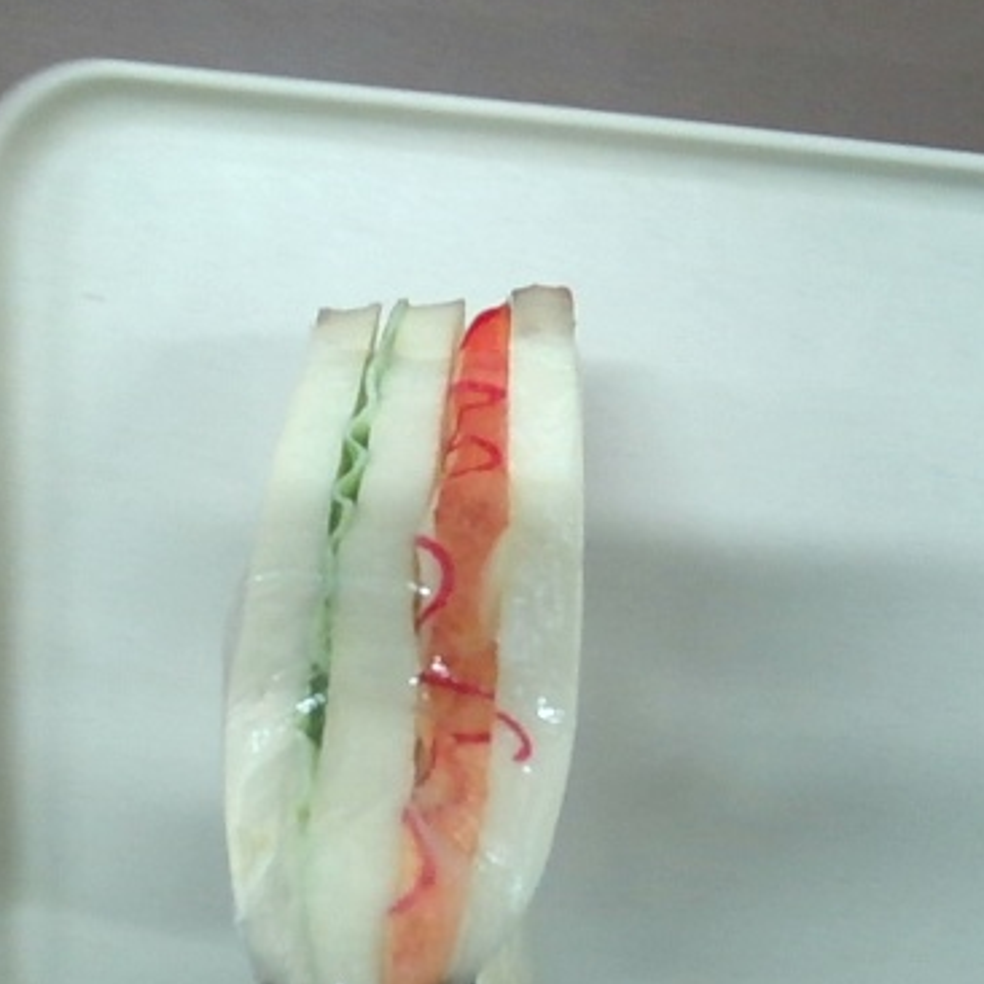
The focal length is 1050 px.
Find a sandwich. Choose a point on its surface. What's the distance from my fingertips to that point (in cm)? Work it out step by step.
Where the fingertips would meet: pixel (387, 955), depth: about 16.3 cm
Sandwich: pixel (401, 689), depth: about 13.3 cm
Ahead = object depth - fingertip depth = 13.3 - 16.3 = -3.0 cm
Right of the fingertips: about 0.4 cm
Down from the fingertips: about -4.4 cm
Straight-line distance = sqrt(ahead^2 + right^2 + down^2) = sqrt((-3.0)^2 + 0.4^2 + (-4.4)^2) = 5.3 cm
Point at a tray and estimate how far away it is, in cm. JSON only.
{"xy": [942, 635], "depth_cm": 25.6}
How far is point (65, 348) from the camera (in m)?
0.243
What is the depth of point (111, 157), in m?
0.232
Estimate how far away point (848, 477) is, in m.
0.246
